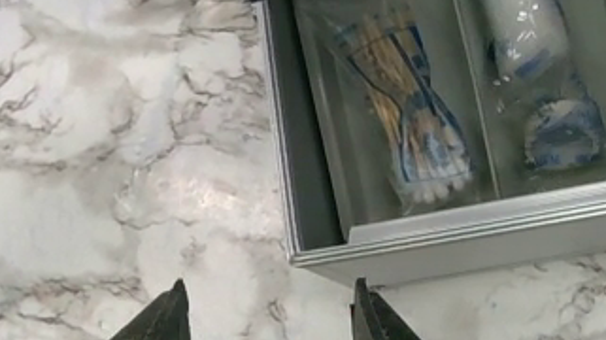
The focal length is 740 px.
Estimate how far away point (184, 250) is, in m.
0.429
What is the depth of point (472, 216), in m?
0.273
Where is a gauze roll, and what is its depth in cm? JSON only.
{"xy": [527, 27], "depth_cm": 32.0}
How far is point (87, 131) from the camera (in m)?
0.466
